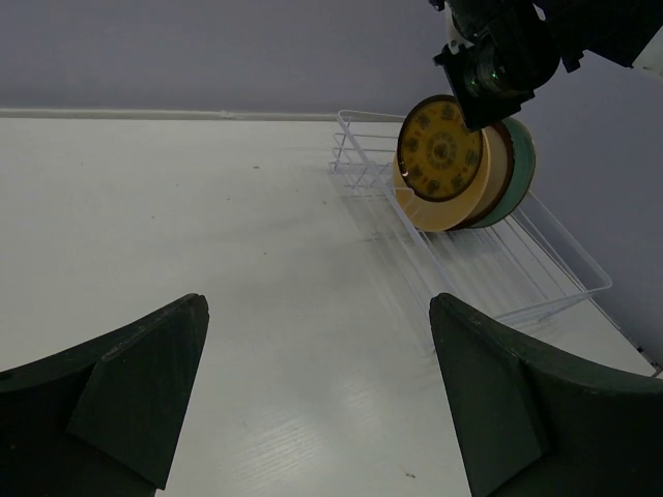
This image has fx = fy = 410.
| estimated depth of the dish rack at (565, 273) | 77.9 centimeters. |
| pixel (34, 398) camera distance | 6.6 centimeters. |
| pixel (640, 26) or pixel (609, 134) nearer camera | Pixel (640, 26). |
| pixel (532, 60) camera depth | 33.3 centimeters. |
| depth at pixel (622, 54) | 29.5 centimeters. |
